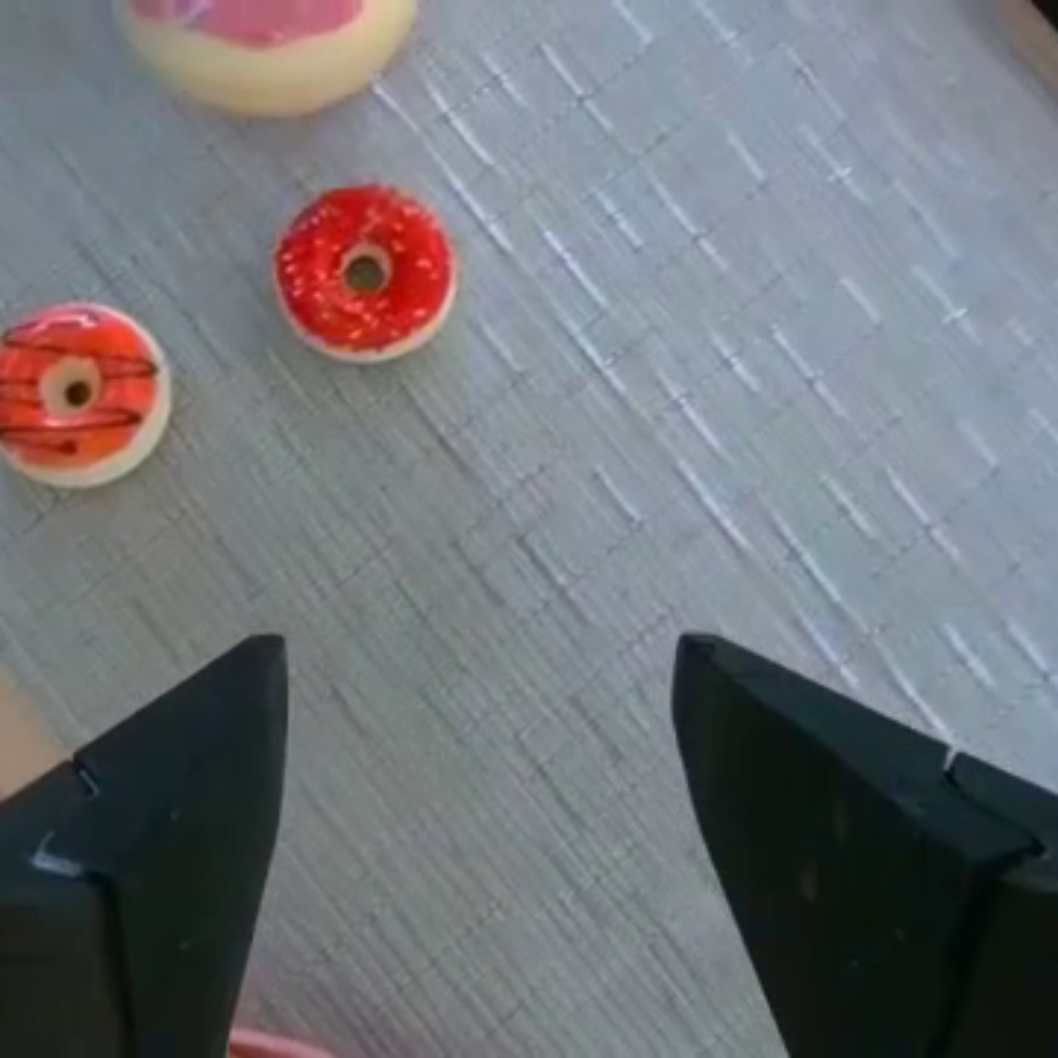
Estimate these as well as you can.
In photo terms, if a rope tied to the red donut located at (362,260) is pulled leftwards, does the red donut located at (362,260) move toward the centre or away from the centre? Away from the centre
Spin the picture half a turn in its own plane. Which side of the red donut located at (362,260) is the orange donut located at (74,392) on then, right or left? Right
